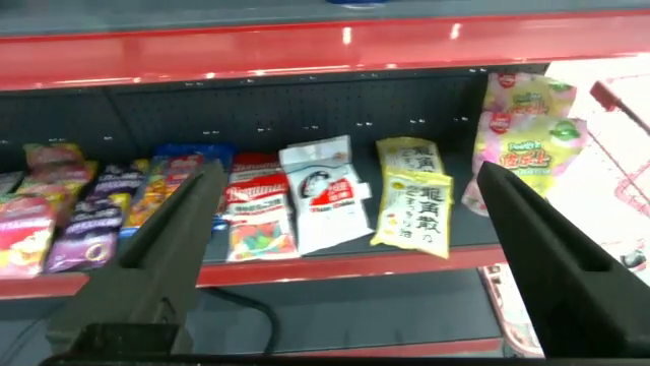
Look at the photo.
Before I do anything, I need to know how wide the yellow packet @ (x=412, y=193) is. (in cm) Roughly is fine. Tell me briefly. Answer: The yellow packet @ (x=412, y=193) has a width of 13 centimeters.
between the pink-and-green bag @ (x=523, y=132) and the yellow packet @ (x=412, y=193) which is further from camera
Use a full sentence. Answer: Of the pink-and-green bag @ (x=523, y=132) and the yellow packet @ (x=412, y=193), the more distant from the viewpoint is the yellow packet.
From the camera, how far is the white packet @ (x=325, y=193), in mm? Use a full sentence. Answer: The camera sees the white packet @ (x=325, y=193) at a depth of 638 millimeters.
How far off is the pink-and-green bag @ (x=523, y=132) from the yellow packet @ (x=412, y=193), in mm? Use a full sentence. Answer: The 3D distance between the yellow packet @ (x=412, y=193) and the pink-and-green bag @ (x=523, y=132) comes to 216 millimeters.
